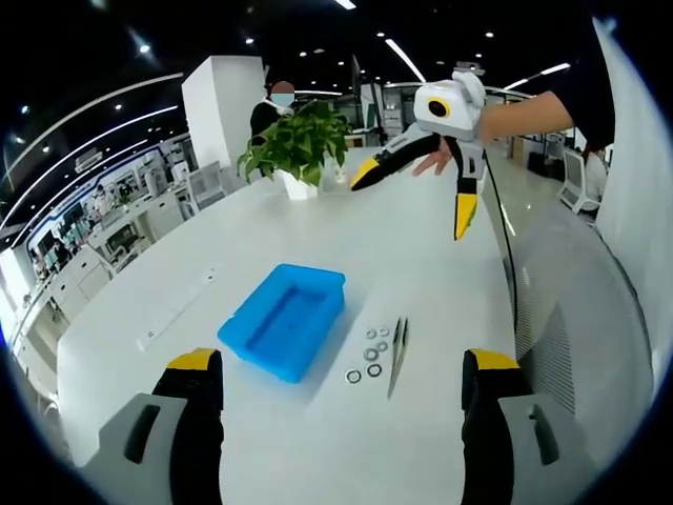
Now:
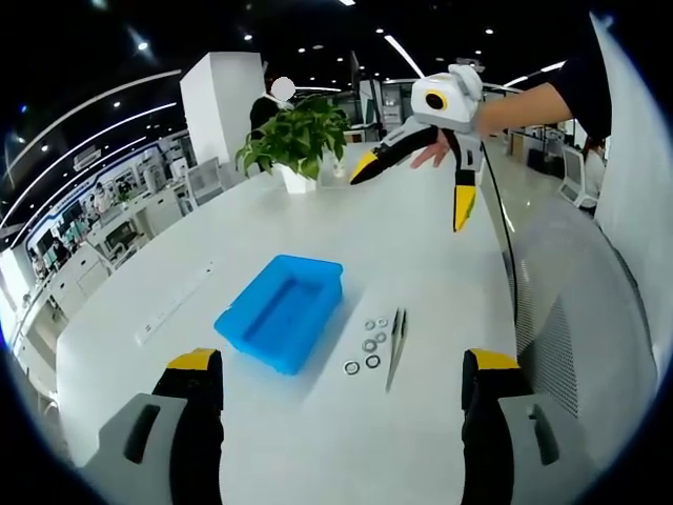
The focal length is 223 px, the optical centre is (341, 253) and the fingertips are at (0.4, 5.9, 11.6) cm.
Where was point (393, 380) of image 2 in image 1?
[395, 387]
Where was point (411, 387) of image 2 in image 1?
[412, 394]
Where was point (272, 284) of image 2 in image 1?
[275, 293]
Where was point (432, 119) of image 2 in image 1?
[435, 126]
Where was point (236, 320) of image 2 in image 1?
[239, 328]
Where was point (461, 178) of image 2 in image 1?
[462, 186]
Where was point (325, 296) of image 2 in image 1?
[327, 305]
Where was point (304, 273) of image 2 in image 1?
[306, 282]
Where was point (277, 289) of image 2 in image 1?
[279, 298]
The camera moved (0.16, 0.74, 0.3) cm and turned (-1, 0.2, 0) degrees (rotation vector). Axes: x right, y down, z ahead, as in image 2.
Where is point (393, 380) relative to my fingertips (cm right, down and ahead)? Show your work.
In image 1: (395, 387)
Lens distortion: too large to triangulate
Depth by eye ≈ 21.5 cm
Right of the camera ≈ 5.9 cm
Down from the camera ≈ 14.1 cm
Offset = (right, down, depth) − fingertips = (5.9, 14.1, 21.5) − (0.4, 5.9, 11.6) = (5.5, 8.2, 9.9) cm
Between the fingers? no
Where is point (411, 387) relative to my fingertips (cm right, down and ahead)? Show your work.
In image 1: (412, 394)
Lens distortion: too large to triangulate
Depth by eye ≈ 20.3 cm
Right of the camera ≈ 7.7 cm
Down from the camera ≈ 14.6 cm
Offset = (right, down, depth) − fingertips = (7.7, 14.6, 20.3) − (0.4, 5.9, 11.6) = (7.3, 8.7, 8.7) cm
Between the fingers? no
